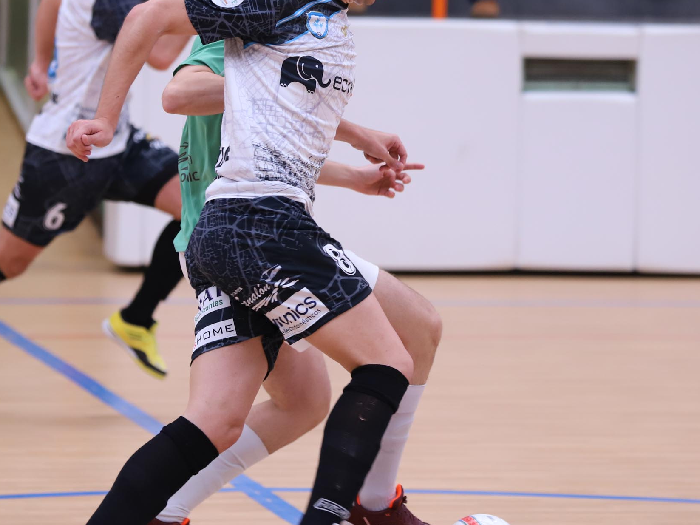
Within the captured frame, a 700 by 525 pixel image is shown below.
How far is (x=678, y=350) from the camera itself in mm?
14603

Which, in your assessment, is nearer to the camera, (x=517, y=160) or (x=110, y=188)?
(x=110, y=188)

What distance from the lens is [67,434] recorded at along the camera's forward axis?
1080 cm

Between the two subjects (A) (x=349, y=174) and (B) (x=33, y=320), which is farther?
(B) (x=33, y=320)

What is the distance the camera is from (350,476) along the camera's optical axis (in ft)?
21.1

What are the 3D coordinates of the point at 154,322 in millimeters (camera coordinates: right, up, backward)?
(-743, -227, -11919)

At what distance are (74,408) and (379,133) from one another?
15.5 ft

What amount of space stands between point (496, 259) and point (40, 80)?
696 centimetres

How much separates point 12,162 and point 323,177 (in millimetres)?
14646

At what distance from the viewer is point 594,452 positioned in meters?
10.5

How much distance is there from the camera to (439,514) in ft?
28.6

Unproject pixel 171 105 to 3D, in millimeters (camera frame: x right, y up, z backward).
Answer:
(-385, 340, -6790)

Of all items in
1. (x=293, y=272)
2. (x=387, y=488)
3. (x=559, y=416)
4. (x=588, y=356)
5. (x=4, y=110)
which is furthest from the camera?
(x=4, y=110)

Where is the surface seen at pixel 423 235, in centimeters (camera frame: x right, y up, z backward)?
(44, 16, -1885)

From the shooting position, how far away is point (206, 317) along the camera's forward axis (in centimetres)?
681

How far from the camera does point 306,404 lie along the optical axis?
748 cm

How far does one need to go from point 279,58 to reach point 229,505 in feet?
8.79

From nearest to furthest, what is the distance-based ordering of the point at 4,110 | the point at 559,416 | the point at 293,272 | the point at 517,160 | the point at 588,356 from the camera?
the point at 293,272
the point at 559,416
the point at 588,356
the point at 517,160
the point at 4,110

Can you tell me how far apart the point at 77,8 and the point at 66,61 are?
24 centimetres

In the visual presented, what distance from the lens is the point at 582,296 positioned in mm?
17804

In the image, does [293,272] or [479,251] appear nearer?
[293,272]

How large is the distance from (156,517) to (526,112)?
457 inches

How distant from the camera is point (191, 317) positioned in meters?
15.9
